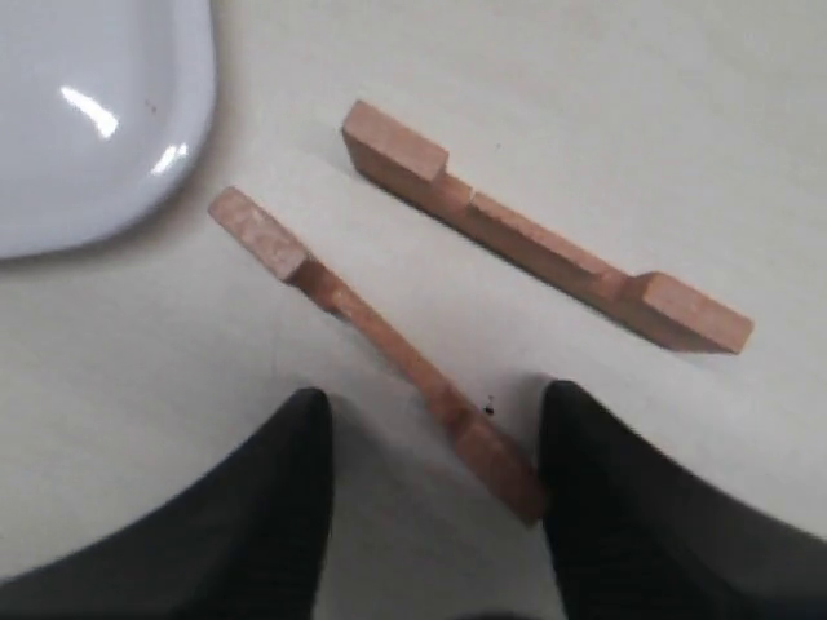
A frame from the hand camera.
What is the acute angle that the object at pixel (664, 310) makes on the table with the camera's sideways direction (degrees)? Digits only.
30
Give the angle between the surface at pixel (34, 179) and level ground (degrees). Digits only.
22
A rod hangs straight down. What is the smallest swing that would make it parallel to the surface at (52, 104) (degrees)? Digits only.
90
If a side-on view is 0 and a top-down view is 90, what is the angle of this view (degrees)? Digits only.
88
